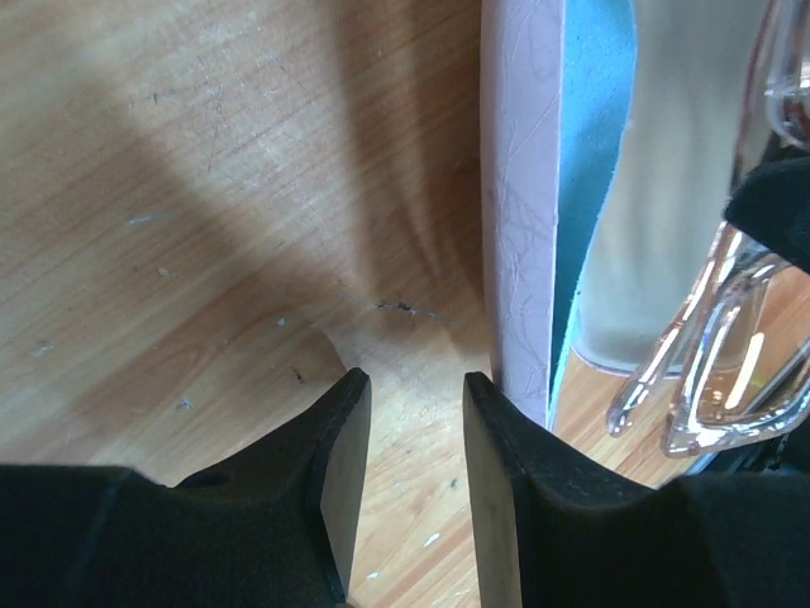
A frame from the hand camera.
What direction, left or right, puts the gripper in line with the light-blue cloth @ x=610, y=76?
Right.

Moving forward 50 millimetres along where it's aimed, does the hand stay short of the light-blue cloth @ x=610, y=76? Yes or no?
Yes.

